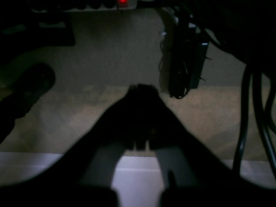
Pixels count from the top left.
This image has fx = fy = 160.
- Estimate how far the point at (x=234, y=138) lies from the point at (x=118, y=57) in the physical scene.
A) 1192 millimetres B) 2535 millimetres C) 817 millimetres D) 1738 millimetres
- C
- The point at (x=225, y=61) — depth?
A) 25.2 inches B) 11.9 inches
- A
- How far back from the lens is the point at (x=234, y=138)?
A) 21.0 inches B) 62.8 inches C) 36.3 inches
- C
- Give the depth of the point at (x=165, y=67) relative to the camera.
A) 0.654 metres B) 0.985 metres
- A
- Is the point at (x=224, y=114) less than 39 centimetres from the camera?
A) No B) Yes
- A
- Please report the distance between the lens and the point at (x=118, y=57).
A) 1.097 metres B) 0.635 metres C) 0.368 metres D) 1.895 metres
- B
